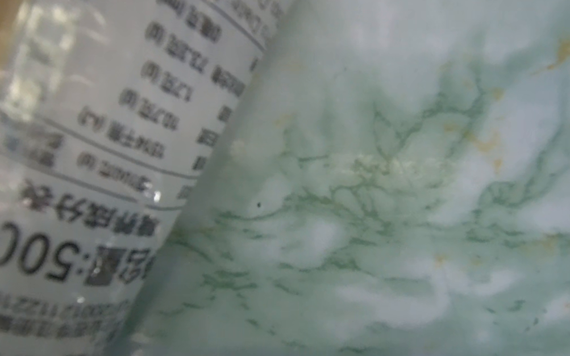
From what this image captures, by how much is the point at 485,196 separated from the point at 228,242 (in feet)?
0.218

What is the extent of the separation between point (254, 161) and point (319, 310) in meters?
0.041

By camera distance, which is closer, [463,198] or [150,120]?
[150,120]

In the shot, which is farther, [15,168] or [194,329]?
[194,329]

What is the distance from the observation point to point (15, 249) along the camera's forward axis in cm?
6.2

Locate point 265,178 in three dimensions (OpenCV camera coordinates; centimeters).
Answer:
(-0.4, 0.1, 9.5)

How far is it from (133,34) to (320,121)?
4.7cm

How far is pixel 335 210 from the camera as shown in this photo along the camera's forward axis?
3.78 inches

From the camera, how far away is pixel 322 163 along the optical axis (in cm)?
9.5

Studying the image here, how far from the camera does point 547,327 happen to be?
0.099 m

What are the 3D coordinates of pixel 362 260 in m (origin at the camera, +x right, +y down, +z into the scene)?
(0.021, 0.021, 0.097)

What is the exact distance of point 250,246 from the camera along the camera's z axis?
97 millimetres

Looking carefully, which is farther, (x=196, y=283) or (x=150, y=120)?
(x=196, y=283)

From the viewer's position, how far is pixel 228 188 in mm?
96

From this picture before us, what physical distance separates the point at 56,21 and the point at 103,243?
0.106 feet

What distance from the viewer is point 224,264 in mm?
98

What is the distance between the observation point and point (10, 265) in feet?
0.206

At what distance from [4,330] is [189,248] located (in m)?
0.040

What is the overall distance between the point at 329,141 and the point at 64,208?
0.058m

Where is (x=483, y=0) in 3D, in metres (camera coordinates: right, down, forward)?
(0.047, -0.039, 0.091)

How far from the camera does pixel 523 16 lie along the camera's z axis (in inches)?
3.59
